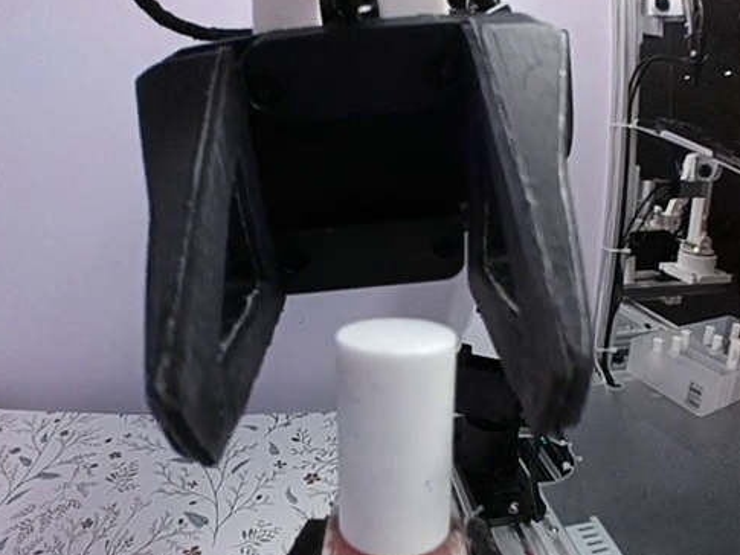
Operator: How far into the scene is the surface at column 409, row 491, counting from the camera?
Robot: 2.4 in
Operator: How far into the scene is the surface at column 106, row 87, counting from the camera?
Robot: 23.5 in
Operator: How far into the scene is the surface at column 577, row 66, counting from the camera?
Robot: 25.3 in
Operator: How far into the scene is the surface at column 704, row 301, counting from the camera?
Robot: 44.0 in
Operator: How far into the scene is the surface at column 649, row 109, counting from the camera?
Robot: 25.1 in
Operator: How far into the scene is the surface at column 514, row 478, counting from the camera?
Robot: 19.9 in
